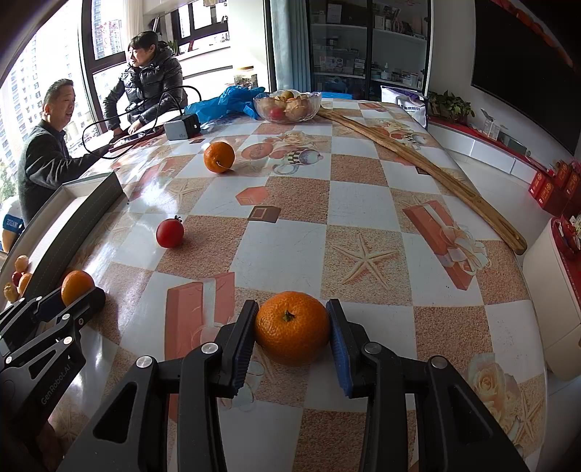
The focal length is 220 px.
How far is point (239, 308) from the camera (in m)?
0.131
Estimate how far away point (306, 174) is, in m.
0.226
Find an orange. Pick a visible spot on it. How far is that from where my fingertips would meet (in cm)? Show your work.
Where the fingertips would meet: pixel (294, 309), depth ~ 12.9 cm
Orange: pixel (291, 325), depth ~ 9.2 cm
Forward = object depth - fingertip depth = 9.2 - 12.9 = -3.7 cm
Right of the fingertips ~ -0.2 cm
Down from the fingertips ~ -0.3 cm
Total distance = sqrt(forward**2 + right**2 + down**2) = sqrt((-3.7)**2 + (-0.2)**2 + (-0.3)**2) = 3.7 cm
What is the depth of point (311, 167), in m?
0.236
